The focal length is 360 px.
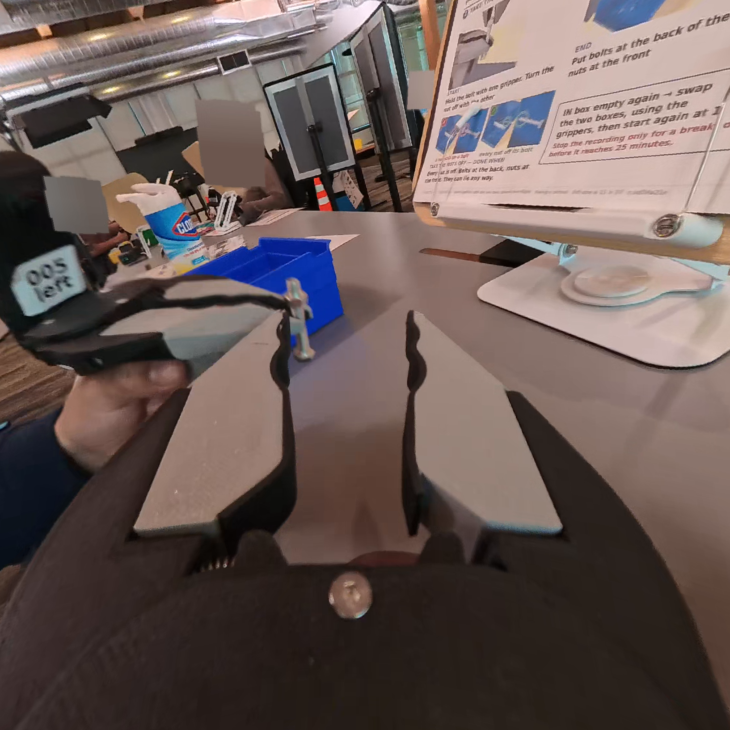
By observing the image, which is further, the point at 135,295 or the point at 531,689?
the point at 135,295

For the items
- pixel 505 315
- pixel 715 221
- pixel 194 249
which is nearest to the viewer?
pixel 715 221

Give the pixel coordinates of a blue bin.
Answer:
[305, 275]

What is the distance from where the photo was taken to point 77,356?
0.539ft

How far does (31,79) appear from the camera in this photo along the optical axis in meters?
4.184

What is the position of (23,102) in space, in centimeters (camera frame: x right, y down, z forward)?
(-114.7, -88.4, 110.5)

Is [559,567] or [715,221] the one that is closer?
[559,567]

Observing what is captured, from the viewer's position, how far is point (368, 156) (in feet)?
14.112

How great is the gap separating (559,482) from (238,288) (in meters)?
0.174

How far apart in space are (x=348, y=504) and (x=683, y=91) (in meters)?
0.312

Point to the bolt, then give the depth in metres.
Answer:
(300, 326), 0.171 metres

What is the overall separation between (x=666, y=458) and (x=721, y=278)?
18.9 cm

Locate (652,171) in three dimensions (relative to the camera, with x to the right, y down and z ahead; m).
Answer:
(0.162, -0.111, 0.207)

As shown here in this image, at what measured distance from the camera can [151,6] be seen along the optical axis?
4577mm

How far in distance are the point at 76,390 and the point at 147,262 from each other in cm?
147.2

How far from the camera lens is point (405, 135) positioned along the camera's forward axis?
961 millimetres

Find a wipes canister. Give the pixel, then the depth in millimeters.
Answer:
[174, 225], 706 millimeters

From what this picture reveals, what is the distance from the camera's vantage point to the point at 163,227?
701 mm

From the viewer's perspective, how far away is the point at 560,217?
0.780ft

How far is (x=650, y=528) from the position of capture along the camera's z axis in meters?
0.193
